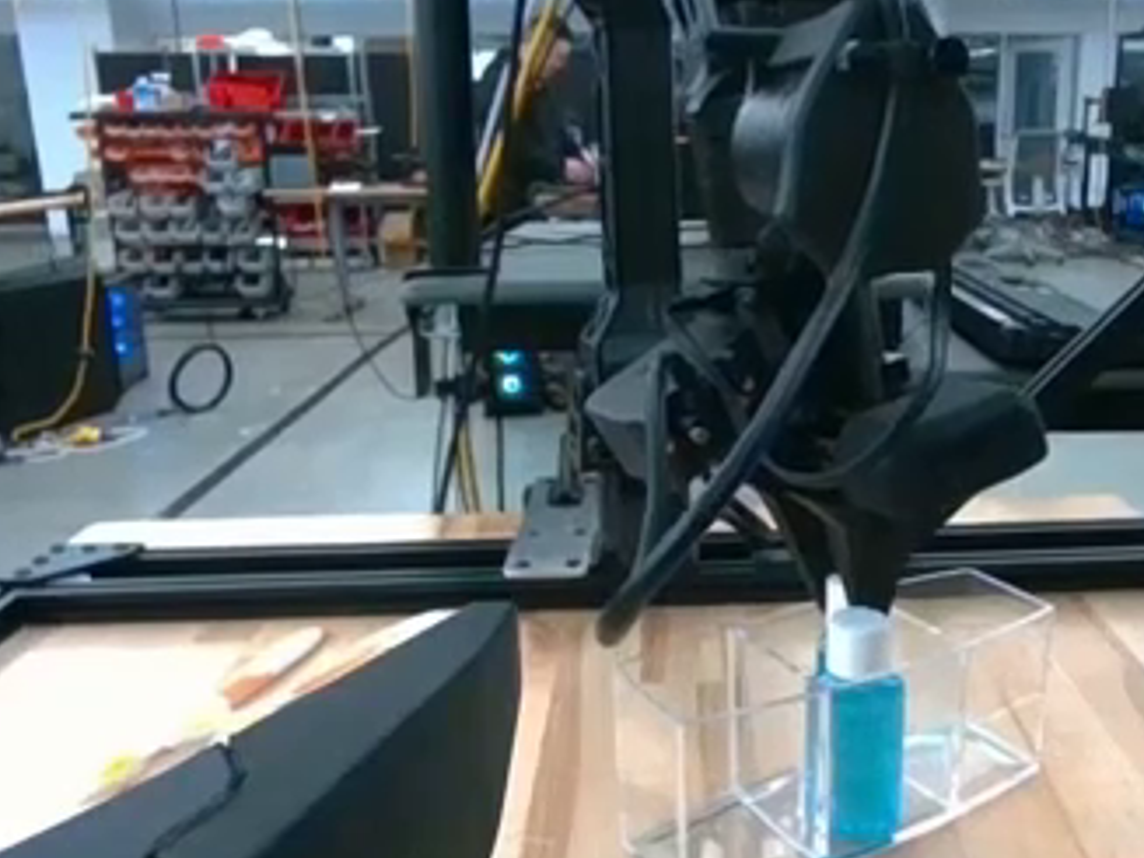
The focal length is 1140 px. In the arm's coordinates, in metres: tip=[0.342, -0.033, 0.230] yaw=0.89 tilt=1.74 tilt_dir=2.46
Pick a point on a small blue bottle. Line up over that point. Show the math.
Small blue bottle: at (862, 691)
Spot straight below the gripper: below the image
Offset right in the image ~ 0.038 m
Offset up in the image ~ 0.304 m
Image right, in the arm's axes = (cos(yaw), sin(yaw)) = (cos(0.89), sin(0.89)) = (0.629, 0.777)
Image up, in the arm's axes = (-sin(yaw), cos(yaw)) = (-0.777, 0.629)
Move = offset right * image right + offset up * image up = 0.038 * (0.629, 0.777) + 0.304 * (-0.777, 0.629) = (-0.212, 0.221) m
Target = tip + move = (0.342, -0.033) + (-0.212, 0.221) = (0.130, 0.188) m
Distance to move = sqrt((-0.212)**2 + 0.221**2) = 0.306 m
Already lined up (within 0.02 m)? 0.306 >= 0.02, so no
